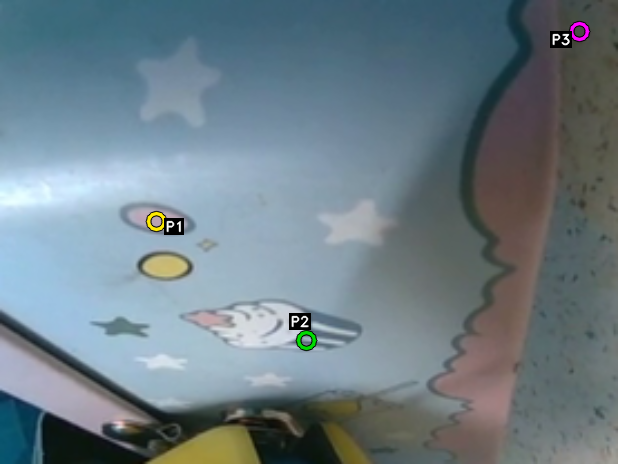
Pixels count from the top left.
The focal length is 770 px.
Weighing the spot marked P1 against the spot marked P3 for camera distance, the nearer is the spot marked P1.
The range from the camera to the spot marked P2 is 3.8 inches.
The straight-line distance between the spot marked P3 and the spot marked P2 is 5.4 inches.
